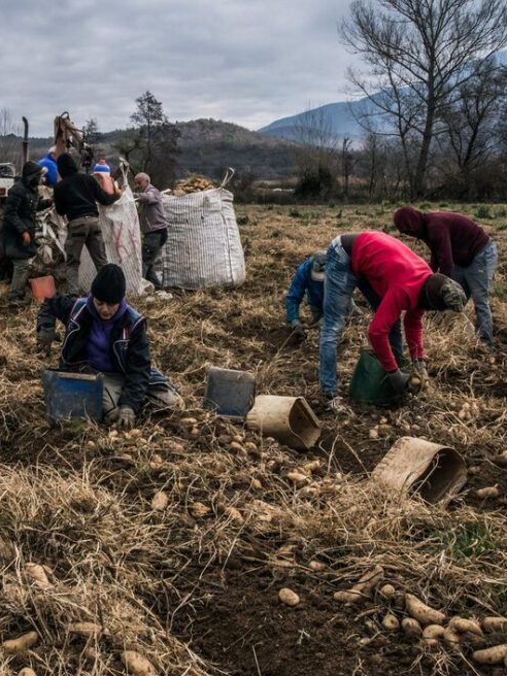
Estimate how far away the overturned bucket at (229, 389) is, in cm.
428.5
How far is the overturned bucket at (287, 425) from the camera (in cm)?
404.7
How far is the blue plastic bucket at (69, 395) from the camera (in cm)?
402.3
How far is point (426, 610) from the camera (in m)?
2.516
